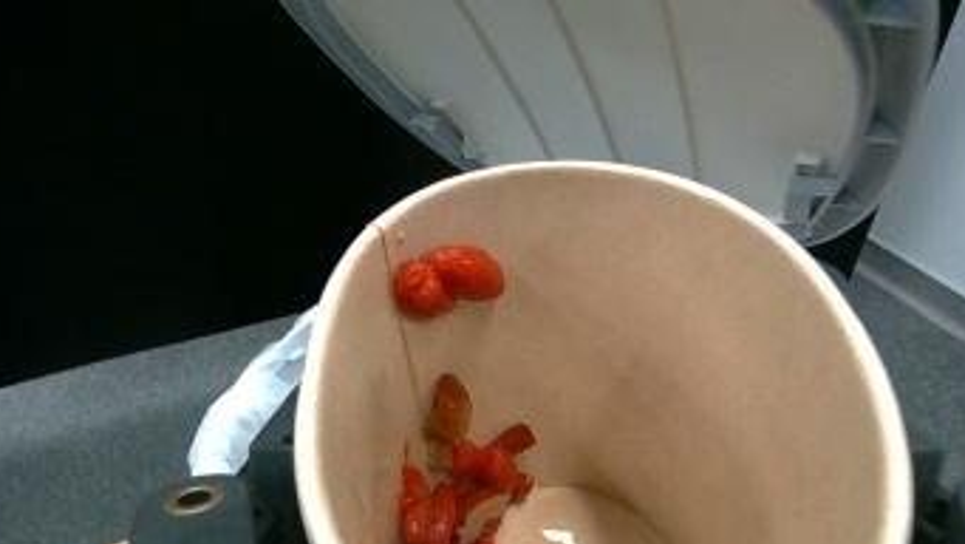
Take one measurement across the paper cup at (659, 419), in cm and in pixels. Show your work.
True size ≈ 7.0 cm
Opposite edges: (298, 419), (898, 419)
Size in pixels = 898 − 298 = 600 px
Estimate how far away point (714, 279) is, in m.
0.10
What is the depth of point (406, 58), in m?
0.24
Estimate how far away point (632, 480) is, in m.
0.16
